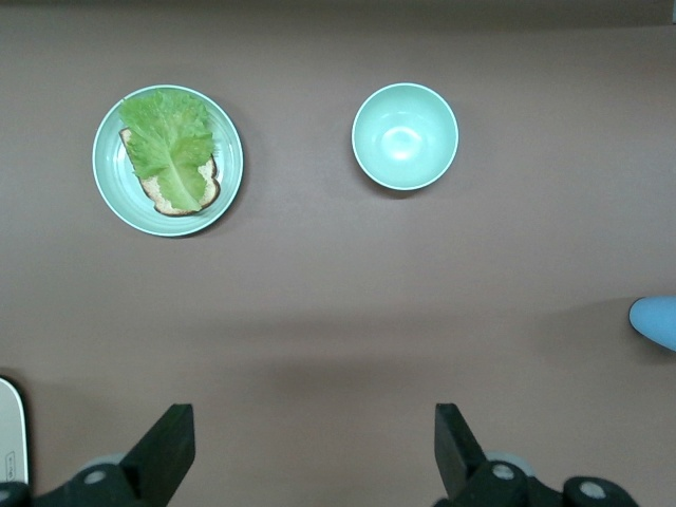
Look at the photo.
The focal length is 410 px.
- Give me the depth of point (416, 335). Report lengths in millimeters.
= 584
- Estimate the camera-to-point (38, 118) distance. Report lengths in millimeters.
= 560
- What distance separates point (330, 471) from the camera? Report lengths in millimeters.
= 594
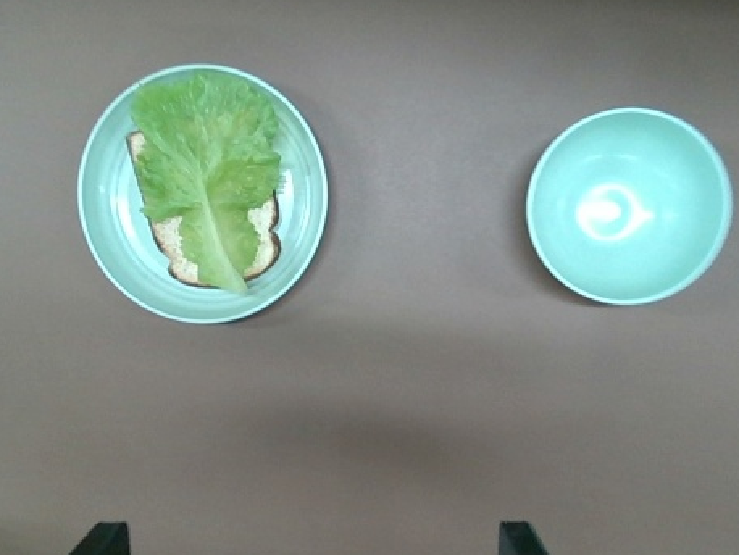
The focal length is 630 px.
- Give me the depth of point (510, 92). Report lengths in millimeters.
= 487
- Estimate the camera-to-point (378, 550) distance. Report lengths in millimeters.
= 513
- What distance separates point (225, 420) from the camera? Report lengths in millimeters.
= 518
